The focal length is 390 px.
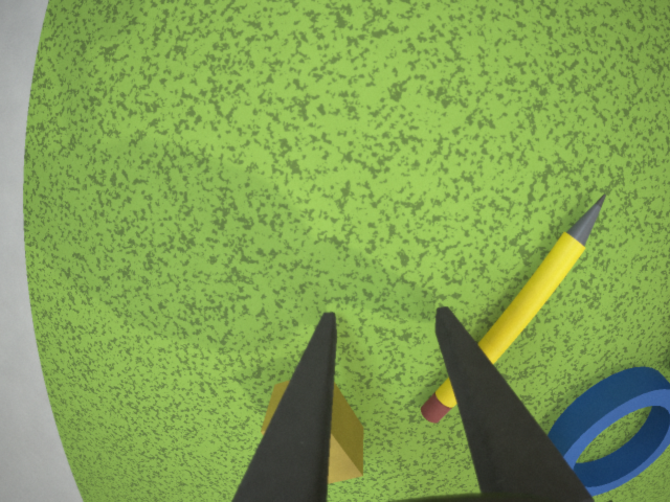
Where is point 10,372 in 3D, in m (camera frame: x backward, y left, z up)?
(-1.079, 1.253, -0.465)

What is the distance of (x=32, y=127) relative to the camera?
0.155 meters

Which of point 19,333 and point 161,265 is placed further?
point 19,333

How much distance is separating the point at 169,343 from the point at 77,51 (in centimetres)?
15.8

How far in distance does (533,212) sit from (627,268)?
68 millimetres

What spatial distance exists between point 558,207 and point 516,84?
0.189 ft

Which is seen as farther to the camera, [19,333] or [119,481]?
[19,333]

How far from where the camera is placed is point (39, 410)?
1.132 m

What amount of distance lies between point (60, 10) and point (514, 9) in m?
0.212

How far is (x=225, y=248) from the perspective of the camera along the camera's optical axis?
6.71 inches

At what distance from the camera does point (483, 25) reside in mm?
129

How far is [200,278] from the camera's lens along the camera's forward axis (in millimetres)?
177

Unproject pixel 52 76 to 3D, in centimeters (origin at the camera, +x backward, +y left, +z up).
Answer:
(-14.6, 14.3, 8.7)

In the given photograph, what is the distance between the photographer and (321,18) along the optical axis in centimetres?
13.4

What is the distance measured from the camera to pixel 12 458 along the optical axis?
1350mm

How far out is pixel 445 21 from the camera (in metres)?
0.130

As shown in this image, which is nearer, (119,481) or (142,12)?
(142,12)
